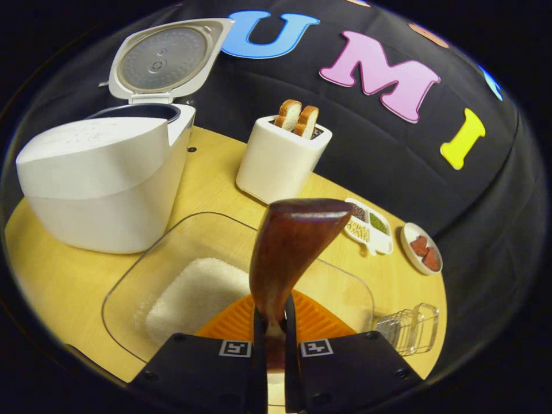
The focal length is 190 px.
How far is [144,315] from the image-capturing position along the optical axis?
136 mm

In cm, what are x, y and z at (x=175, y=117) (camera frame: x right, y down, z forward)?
(-15.0, -15.5, 21.6)

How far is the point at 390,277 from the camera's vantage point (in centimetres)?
32.2

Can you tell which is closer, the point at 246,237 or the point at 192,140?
the point at 246,237

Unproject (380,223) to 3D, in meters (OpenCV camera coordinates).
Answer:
(0.290, 0.049, 0.449)

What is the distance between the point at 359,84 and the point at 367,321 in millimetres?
706

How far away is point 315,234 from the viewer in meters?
0.067

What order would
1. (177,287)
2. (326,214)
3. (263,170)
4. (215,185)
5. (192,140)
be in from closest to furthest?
1. (326,214)
2. (177,287)
3. (263,170)
4. (215,185)
5. (192,140)

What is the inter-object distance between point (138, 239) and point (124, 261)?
0.072 metres

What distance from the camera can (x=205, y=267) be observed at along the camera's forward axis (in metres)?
0.208

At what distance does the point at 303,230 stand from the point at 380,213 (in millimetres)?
554

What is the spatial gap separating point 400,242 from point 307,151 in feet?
1.337

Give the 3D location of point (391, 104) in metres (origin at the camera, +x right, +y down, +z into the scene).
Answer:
(0.387, -0.389, 0.432)

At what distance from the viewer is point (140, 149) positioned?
0.102m

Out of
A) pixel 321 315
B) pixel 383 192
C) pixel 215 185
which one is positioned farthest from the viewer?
pixel 383 192

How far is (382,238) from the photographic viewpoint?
40.1cm

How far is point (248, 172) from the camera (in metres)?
0.337

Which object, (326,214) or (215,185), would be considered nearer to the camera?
(326,214)

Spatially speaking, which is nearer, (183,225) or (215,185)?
(183,225)

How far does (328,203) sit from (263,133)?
0.252 m

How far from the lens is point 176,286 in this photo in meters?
0.174

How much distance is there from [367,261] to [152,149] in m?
0.410

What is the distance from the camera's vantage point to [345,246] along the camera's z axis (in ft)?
1.168
